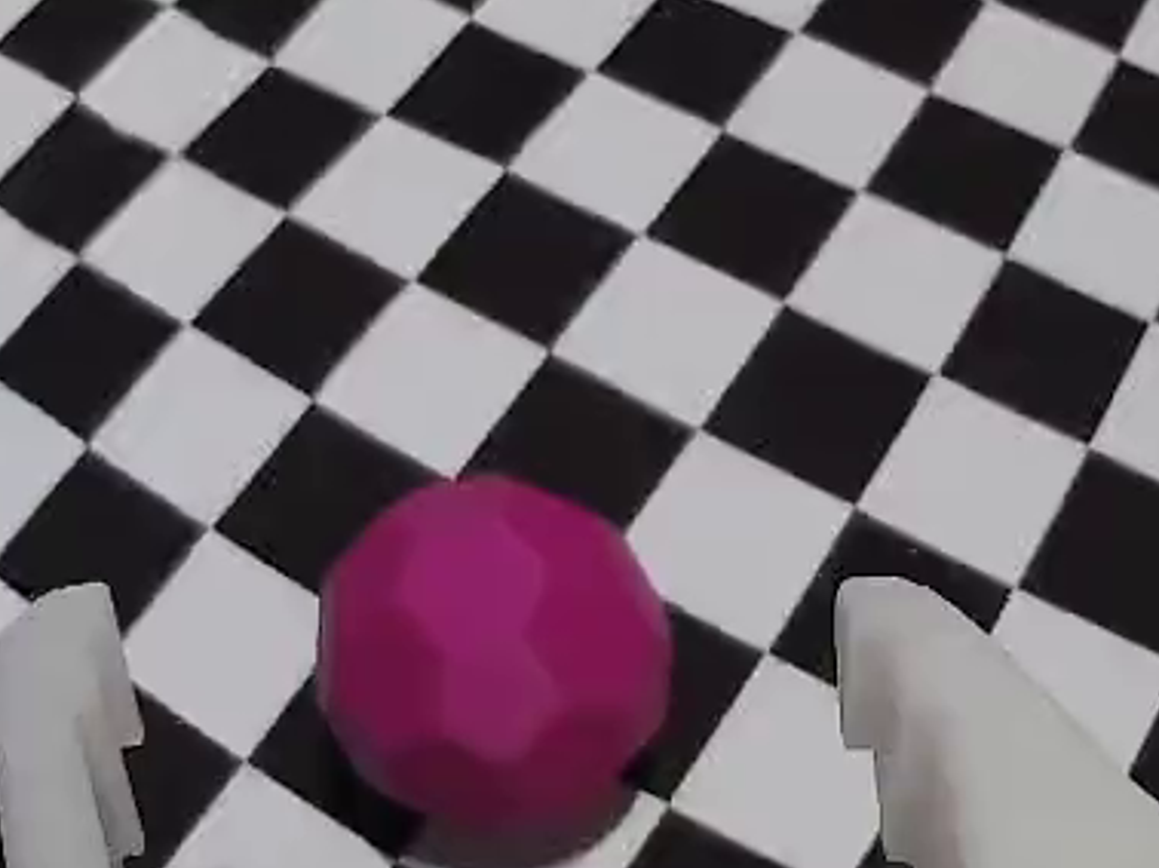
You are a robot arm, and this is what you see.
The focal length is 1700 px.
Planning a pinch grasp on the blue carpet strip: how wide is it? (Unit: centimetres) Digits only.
not in view
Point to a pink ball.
(501, 651)
